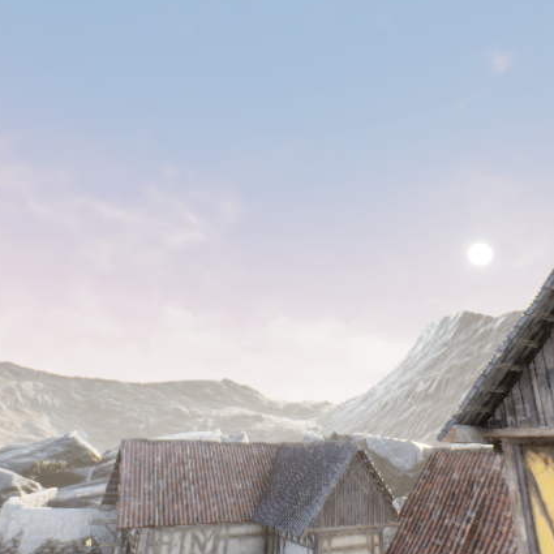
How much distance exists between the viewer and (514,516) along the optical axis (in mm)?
6384

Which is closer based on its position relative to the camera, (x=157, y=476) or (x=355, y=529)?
(x=355, y=529)

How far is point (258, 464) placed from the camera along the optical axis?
2162cm

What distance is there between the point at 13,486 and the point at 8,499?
3.86 meters

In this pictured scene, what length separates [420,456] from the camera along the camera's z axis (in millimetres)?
33140

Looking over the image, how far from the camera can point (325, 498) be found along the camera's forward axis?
51.8 feet

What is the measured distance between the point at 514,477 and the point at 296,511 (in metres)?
11.9

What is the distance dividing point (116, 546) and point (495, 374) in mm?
20777

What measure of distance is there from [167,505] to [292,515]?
207 inches

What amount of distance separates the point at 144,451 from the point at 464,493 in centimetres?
1414

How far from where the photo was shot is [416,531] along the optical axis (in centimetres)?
1211

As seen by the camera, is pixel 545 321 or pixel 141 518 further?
pixel 141 518

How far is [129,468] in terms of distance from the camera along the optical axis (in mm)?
19170

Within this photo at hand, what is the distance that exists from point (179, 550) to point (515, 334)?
54.8 ft

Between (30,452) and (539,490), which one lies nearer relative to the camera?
(539,490)

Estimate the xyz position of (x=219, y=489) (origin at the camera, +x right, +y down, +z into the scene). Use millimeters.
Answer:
(-2378, 9396, 19567)

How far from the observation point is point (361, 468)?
56.6ft

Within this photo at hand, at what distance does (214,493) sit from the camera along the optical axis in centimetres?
1934

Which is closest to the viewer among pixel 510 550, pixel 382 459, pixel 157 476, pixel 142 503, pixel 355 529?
pixel 510 550

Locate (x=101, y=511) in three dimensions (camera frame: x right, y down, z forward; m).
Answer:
(-8.33, 11.33, 22.15)

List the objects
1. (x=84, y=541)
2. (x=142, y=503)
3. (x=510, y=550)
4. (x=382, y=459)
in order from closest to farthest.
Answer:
(x=510, y=550) < (x=142, y=503) < (x=84, y=541) < (x=382, y=459)

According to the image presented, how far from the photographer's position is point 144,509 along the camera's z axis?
1770 centimetres

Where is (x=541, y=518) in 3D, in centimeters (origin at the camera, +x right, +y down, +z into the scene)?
(396, 358, 598)
